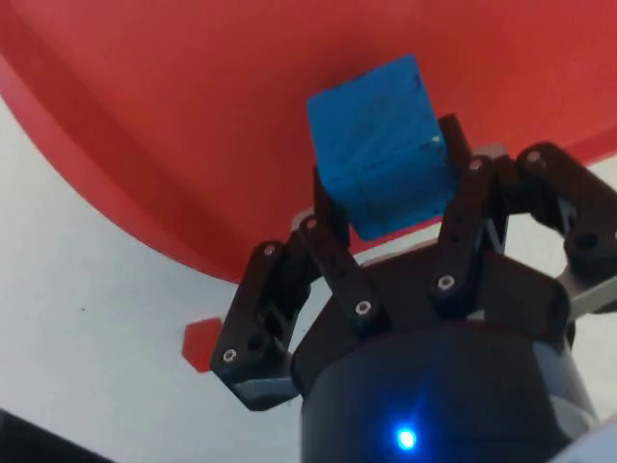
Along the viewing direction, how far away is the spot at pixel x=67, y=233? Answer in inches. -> 15.5 inches
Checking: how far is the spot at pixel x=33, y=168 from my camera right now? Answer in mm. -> 352 millimeters
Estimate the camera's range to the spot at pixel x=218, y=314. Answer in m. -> 0.463 meters
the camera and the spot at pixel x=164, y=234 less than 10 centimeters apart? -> no
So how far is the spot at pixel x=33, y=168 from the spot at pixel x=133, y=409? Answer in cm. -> 29.9 centimeters
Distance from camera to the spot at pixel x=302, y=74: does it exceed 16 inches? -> no
